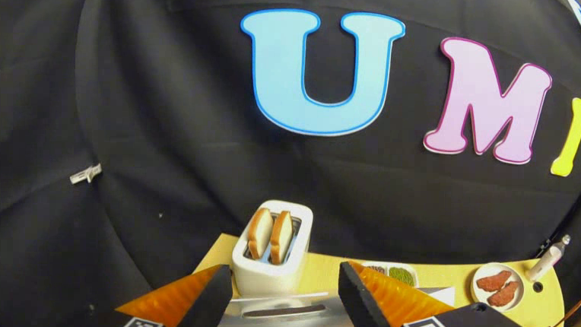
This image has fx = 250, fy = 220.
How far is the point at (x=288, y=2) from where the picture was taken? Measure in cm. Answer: About 39.5 centimetres from the camera.
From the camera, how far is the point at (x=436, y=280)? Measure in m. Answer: The point at (x=436, y=280) sits about 0.496 metres away.
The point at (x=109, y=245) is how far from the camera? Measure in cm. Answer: Its depth is about 61.7 centimetres.
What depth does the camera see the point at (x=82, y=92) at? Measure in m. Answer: It's roughly 0.464 metres from the lens.
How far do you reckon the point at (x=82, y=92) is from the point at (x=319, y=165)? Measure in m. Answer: Straight line: 0.689 metres.
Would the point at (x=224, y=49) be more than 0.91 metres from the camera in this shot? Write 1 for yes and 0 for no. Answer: 0
